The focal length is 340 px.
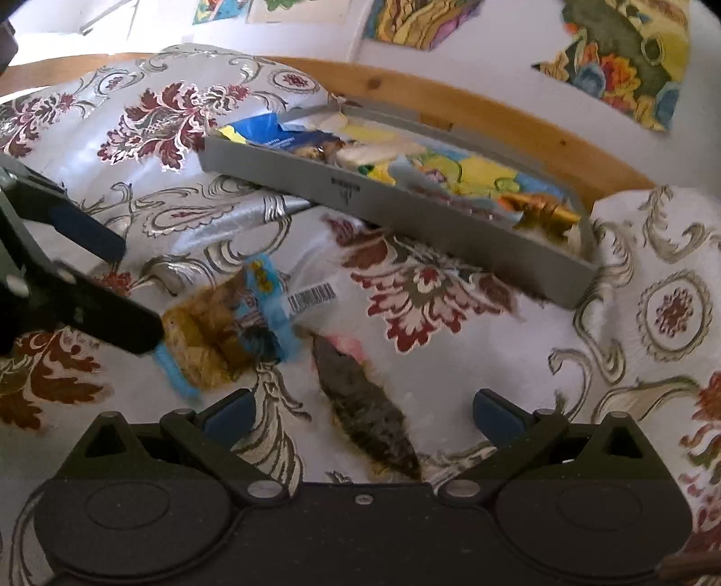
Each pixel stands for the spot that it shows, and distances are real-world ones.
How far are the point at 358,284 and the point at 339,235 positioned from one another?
54 millimetres

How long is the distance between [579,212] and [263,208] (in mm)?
304

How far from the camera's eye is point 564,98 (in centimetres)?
36.3

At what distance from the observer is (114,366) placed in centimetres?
15.0

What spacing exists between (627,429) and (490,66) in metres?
0.539

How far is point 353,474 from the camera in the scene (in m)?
0.134

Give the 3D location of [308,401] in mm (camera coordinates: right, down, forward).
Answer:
(-28, 44, 159)

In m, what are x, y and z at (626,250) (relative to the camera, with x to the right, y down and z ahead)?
(0.212, -0.049, 0.210)

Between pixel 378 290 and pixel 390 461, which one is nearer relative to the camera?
pixel 390 461

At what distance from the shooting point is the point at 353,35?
0.453 meters

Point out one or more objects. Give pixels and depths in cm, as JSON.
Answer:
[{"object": "dark snack", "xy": [367, 414], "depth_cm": 14.7}]

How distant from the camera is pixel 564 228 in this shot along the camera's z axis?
218 millimetres

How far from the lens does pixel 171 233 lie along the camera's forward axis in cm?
19.7

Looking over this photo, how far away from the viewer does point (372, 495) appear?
0.182 feet

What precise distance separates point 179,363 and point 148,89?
0.384 meters

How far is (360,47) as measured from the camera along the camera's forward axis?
18.11 inches

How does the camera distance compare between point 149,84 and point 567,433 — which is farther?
point 149,84

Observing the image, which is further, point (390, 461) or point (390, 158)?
point (390, 158)
